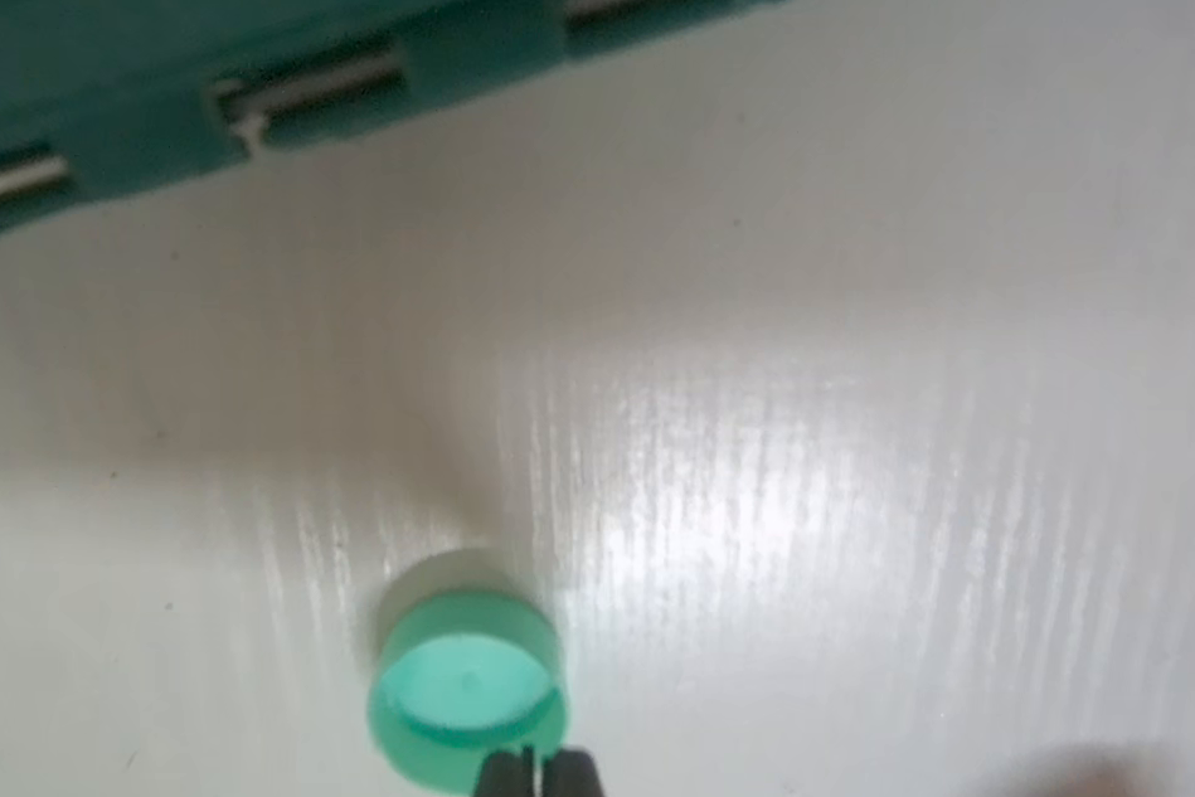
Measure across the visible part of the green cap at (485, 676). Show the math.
True size ≈ 2.9 cm
Edges: (373, 733), (557, 641)
Size in pixels = √((557 − 373)² + (733 − 641)²) = 206 px
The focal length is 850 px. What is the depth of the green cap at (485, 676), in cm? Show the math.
Distance from the camera = focal length × true size ÷ size in pixels = 850 × 2.9 ÷ 206 = 12.0 cm
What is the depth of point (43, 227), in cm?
9.5
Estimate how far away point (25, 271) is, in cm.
9.6
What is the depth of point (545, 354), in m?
0.10
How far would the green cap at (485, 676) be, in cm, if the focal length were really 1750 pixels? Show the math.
Distance from the camera = focal length × true size ÷ size in pixels = 1750 × 2.9 ÷ 206 = 24.6 cm
